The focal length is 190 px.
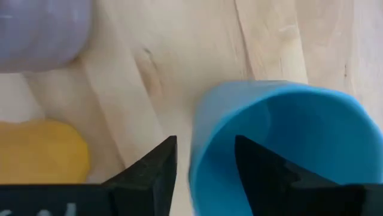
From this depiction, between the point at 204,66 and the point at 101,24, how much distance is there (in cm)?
8.6

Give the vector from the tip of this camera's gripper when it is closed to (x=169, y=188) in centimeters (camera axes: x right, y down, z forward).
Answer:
(-1.9, 1.6, -2.5)

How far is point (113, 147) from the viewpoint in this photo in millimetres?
169

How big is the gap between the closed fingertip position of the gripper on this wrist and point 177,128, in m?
0.06

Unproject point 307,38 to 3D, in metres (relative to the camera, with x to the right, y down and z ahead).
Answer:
(0.095, -0.057, 0.155)

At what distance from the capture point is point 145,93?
0.16m

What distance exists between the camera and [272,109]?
0.15m

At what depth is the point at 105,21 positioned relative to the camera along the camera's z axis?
145mm

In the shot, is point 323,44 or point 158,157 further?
point 323,44

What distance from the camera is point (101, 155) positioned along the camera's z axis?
17.0 cm

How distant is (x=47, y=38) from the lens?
4.17 inches

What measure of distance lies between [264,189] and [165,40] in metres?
0.12

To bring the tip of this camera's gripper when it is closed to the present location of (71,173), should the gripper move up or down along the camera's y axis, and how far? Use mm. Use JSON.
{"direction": "down", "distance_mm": 27}

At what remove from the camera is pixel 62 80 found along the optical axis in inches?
6.04

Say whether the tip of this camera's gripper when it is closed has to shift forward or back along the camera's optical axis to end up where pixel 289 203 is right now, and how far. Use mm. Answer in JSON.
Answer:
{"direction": "back", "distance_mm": 50}

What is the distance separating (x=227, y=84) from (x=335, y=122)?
0.07 meters

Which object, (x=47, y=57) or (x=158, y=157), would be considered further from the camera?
(x=47, y=57)

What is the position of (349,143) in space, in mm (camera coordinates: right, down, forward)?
(74, 16, 89)

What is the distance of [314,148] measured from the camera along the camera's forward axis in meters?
0.11

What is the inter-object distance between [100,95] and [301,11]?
17.4 centimetres

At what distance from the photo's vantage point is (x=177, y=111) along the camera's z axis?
0.16 m

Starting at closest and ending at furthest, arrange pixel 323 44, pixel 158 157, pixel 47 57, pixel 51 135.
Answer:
pixel 158 157 → pixel 47 57 → pixel 51 135 → pixel 323 44

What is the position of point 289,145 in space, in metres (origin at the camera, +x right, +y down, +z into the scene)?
(0.067, 0.024, 0.130)

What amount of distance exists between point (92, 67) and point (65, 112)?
44 millimetres

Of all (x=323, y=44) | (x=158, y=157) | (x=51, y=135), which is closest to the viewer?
(x=158, y=157)

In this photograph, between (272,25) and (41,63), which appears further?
(272,25)
